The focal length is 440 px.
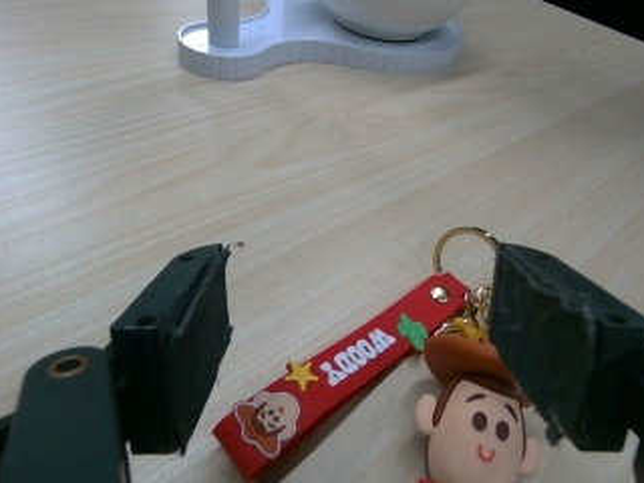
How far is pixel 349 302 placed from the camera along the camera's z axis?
0.552 feet

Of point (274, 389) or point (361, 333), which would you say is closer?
point (274, 389)

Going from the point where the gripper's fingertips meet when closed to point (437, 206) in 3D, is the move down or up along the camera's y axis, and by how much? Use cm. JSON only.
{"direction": "up", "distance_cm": 2.5}

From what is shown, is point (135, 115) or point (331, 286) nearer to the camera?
point (331, 286)

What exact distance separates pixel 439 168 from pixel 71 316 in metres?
0.191

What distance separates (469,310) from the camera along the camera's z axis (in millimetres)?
166

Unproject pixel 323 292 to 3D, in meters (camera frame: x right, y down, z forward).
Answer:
(0.000, 0.020, 0.169)

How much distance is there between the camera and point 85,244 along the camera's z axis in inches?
6.63

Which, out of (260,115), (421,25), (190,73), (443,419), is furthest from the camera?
(421,25)

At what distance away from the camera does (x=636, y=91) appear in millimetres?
382

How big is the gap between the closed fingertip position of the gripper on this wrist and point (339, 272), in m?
0.065

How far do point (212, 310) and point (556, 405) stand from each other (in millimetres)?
63

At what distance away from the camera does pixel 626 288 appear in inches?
7.81

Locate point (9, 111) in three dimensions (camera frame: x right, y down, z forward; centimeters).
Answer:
(-15.7, -6.5, 21.9)

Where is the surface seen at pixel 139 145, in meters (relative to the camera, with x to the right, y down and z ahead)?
(-0.090, -0.047, 0.216)

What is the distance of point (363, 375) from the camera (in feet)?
0.454

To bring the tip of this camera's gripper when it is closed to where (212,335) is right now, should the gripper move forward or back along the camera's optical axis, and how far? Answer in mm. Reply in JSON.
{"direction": "back", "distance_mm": 31}

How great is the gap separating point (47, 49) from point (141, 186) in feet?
0.487

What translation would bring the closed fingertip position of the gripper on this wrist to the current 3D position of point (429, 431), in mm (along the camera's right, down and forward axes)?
(19, 46, 8)

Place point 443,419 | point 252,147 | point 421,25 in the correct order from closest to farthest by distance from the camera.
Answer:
point 443,419 < point 252,147 < point 421,25

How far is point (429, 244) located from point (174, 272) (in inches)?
5.51

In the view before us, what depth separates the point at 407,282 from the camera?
180mm

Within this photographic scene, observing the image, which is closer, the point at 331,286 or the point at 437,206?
the point at 331,286

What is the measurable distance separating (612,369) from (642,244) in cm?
20.3

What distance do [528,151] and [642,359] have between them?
0.235m

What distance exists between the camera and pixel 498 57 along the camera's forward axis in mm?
383

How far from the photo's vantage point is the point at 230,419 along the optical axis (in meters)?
0.117
